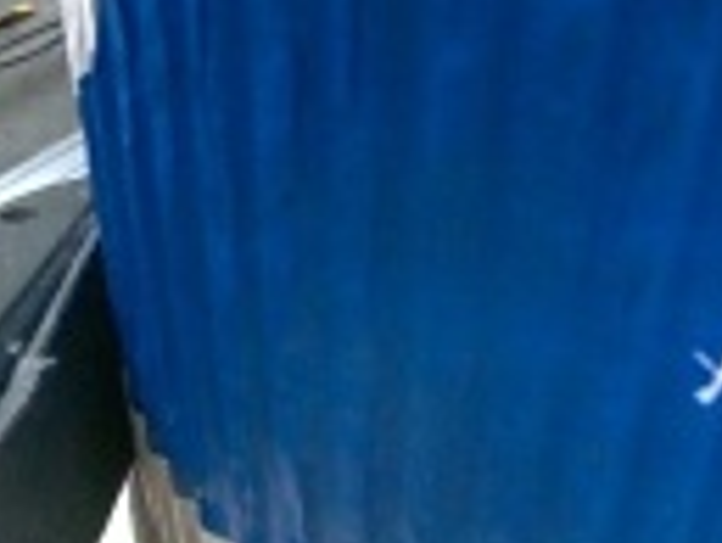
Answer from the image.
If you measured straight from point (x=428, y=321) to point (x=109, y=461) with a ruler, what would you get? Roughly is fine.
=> 0.04 m.
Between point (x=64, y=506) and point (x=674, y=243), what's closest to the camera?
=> Point (x=674, y=243).
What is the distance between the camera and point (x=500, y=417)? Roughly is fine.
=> 0.06 m.
